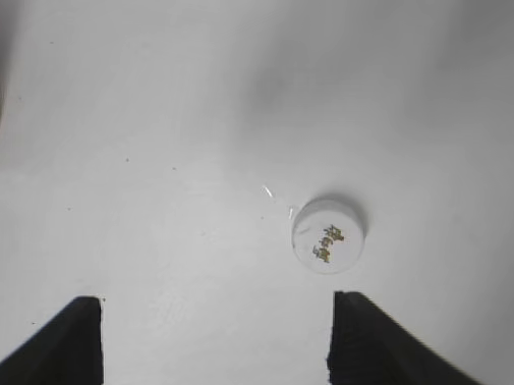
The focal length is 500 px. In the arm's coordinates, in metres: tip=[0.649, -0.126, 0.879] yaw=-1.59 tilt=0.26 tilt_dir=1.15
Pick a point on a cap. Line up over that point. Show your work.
Cap: at (329, 237)
Going straight down, the gripper lands at: (269, 211)
Gap right in the picture ≈ 0.026 m
Gap up in the picture ≈ -0.005 m
Picture right, in the arm's axes = (cos(yaw), sin(yaw)) = (cos(-1.59), sin(-1.59)) = (-0.019, -1.000)
Picture up, in the arm's axes = (-sin(yaw), cos(yaw)) = (1.000, -0.019)
Move = gap right × picture right + gap up × picture up = 0.026 × (-0.019, -1.000) + (-0.005) × (1.000, -0.019) = (-0.005, -0.026) m
Goal = tip + move = (0.649, -0.126) + (-0.005, -0.026) = (0.644, -0.152) m
Length of the move = √((-0.005)² + (-0.026)²) = 0.026 m
Lined up before the move (within 0.02 m)? 0.026 ≥ 0.02, so no
